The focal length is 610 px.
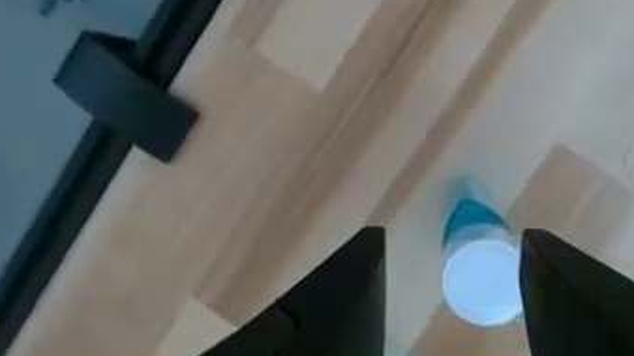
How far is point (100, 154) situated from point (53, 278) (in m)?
0.059

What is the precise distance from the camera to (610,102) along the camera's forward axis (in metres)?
0.218

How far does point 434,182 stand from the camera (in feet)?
0.778

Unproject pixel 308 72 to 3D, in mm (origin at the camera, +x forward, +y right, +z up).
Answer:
(244, -3, 42)

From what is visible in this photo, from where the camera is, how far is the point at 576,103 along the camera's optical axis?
0.221 meters

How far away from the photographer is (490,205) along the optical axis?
233 millimetres

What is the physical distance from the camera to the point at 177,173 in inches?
10.30

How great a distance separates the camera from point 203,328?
26.7cm

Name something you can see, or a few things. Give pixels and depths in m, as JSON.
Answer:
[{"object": "white-capped blue bottle", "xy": [484, 280], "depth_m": 0.147}]

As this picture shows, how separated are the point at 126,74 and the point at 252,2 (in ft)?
0.188

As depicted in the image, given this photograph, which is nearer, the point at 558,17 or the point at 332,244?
the point at 558,17

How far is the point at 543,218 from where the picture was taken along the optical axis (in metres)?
0.229

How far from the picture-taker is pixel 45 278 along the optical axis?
281 millimetres

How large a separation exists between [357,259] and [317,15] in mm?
169

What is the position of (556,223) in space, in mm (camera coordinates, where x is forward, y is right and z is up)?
(228, 93, -18)

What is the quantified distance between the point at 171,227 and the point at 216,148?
3.9 cm

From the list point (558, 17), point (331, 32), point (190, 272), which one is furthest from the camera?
point (190, 272)

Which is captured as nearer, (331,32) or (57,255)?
(331,32)
